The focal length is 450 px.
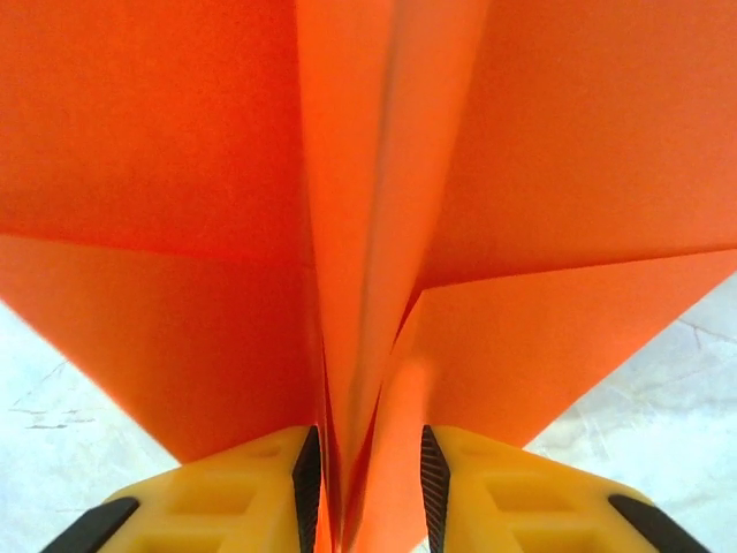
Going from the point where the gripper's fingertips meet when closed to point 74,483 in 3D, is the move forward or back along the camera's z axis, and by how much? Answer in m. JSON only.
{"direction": "forward", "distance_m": 0.022}

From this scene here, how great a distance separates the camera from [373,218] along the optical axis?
72 millimetres

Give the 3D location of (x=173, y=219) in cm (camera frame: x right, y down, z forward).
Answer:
(-3.3, -1.0, 7.7)

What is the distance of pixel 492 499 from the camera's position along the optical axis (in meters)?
0.063

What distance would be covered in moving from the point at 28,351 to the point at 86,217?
0.147 ft

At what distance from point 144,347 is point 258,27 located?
0.183 feet

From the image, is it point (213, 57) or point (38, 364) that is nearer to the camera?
point (213, 57)

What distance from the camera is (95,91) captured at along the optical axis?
7.1cm

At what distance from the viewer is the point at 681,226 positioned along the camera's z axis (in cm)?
7.8

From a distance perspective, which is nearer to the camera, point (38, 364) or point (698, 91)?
point (698, 91)

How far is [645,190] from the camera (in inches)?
2.97

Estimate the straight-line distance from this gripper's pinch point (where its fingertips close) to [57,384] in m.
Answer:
0.073

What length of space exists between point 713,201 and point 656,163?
0.013 metres

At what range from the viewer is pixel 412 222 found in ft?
0.245

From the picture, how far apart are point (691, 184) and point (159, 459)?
0.126 meters

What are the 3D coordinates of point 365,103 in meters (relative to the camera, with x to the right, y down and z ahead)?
(0.000, -0.026, 0.066)

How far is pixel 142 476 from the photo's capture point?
0.113 metres

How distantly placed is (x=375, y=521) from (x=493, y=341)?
0.050m

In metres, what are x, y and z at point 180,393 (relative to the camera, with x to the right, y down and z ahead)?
(-0.033, 0.021, 0.082)

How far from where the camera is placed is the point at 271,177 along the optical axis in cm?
7.5

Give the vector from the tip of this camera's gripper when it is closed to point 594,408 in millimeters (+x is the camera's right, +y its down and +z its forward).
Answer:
(49, -7, 5)

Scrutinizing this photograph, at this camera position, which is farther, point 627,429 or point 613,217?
point 627,429

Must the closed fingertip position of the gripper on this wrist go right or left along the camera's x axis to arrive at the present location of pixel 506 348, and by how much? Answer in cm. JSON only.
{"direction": "right", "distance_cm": 2.5}

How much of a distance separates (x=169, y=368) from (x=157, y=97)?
4.6 cm

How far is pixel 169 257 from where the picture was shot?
7.7cm
